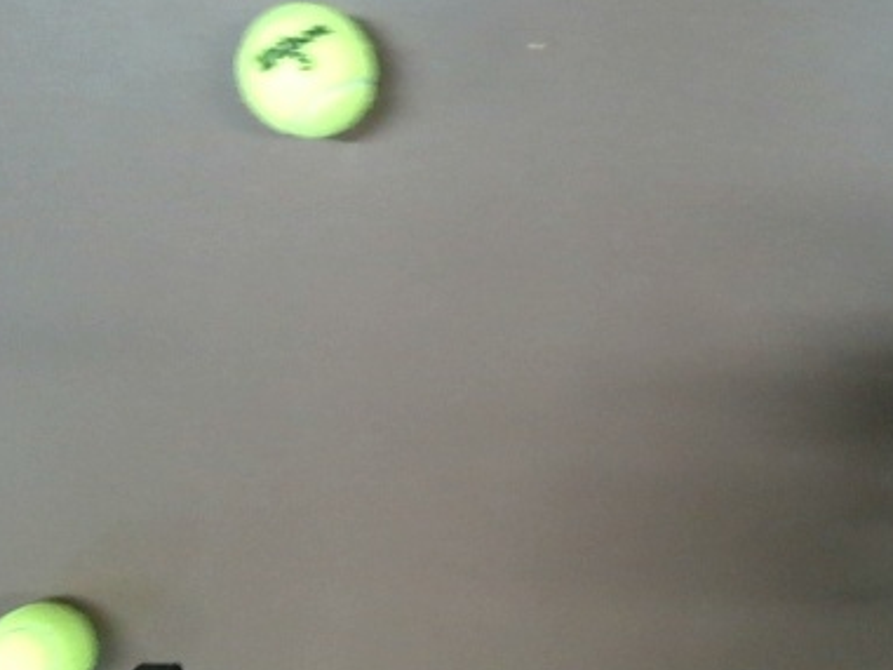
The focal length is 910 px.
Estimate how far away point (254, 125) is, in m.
0.524
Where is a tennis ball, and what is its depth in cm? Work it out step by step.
Pixel: (304, 64)
Edges: (236, 70), (377, 70)
Size in pixels = 377 - 236 = 141 px
True size ≈ 7.2 cm
Depth = focal length × true size / size in pixels = 910 × 7.2 / 141 = 46.5 cm
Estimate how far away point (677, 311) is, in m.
0.546
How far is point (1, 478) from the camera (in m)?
0.598
